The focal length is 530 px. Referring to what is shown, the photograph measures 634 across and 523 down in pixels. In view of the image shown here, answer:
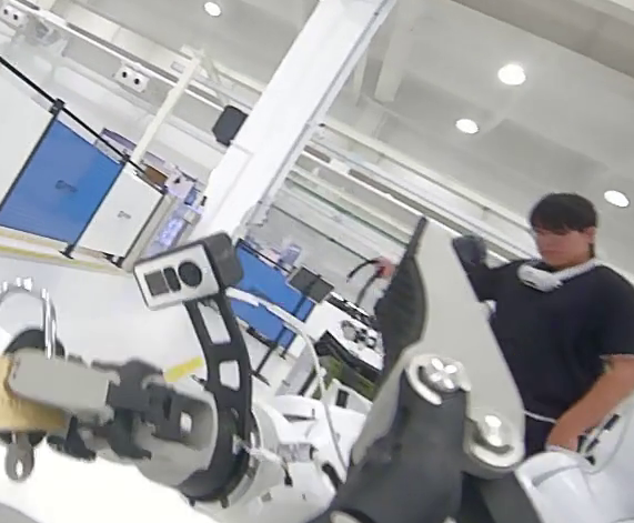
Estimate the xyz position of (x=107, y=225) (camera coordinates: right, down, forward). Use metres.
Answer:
(-2.030, -0.327, 4.988)

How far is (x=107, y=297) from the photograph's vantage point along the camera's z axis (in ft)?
13.280

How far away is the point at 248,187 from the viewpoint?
6.457 meters

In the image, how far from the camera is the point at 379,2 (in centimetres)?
687.9

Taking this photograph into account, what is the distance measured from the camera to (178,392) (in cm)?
27.3

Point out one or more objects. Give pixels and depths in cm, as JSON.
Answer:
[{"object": "small silver key", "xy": [22, 462], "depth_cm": 24.2}]

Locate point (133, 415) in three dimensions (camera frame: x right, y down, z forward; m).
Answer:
(-0.087, 0.076, 0.253)

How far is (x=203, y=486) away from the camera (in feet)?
1.017

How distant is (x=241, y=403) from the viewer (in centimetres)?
32.9

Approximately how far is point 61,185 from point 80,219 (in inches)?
27.29

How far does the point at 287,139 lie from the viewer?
6.577 m

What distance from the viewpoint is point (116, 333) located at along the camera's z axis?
132.81 inches
